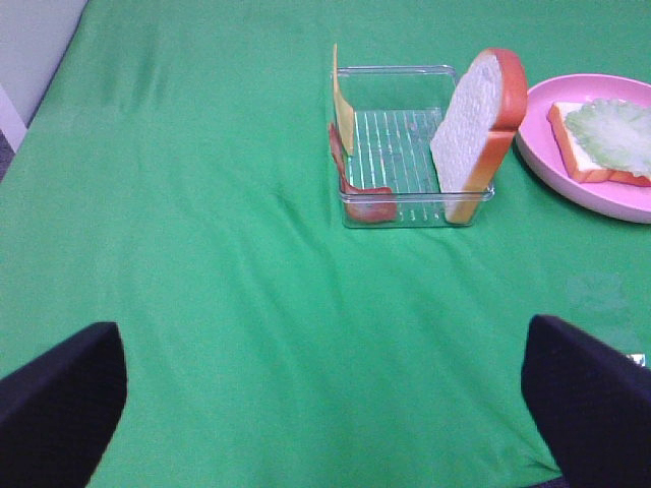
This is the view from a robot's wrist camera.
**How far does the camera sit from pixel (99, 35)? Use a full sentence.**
The camera sees pixel (99, 35) at a depth of 0.656 m.

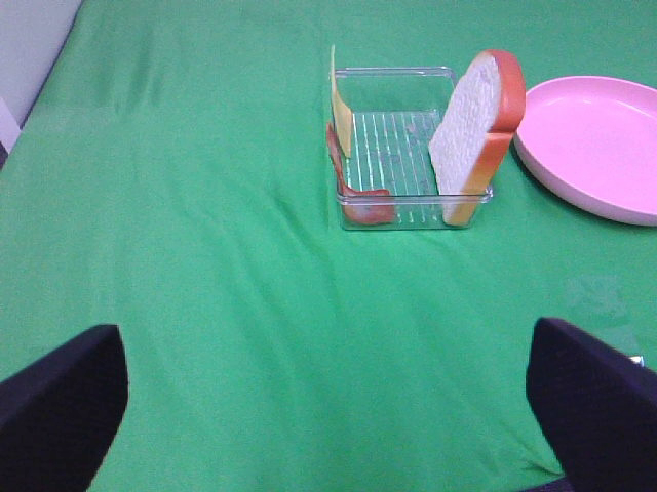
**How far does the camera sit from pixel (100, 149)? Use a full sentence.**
The camera sees pixel (100, 149) at a depth of 0.518 m.

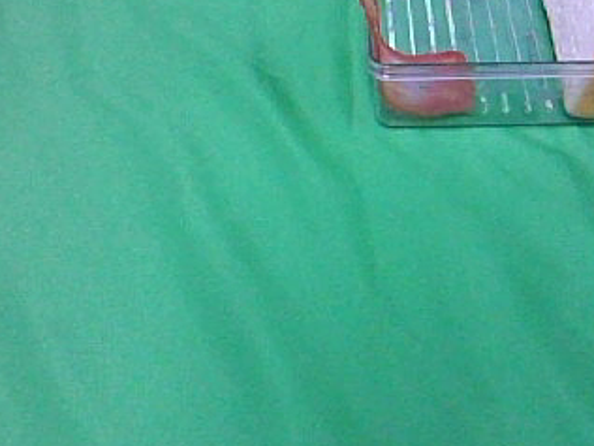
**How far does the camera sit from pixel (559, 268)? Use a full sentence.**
The camera sees pixel (559, 268) at a depth of 0.408 m.

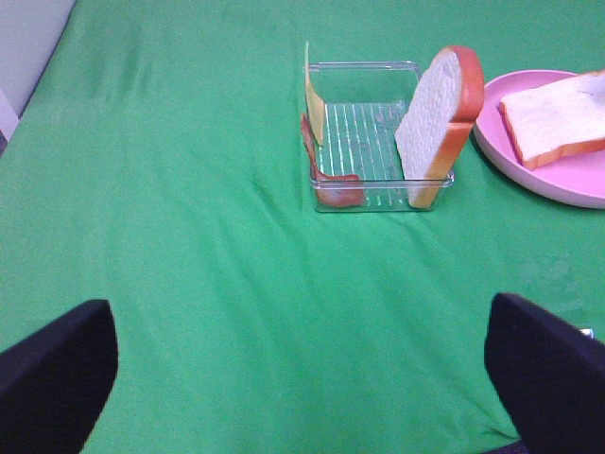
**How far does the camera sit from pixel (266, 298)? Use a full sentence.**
The camera sees pixel (266, 298) at a depth of 0.396 m.

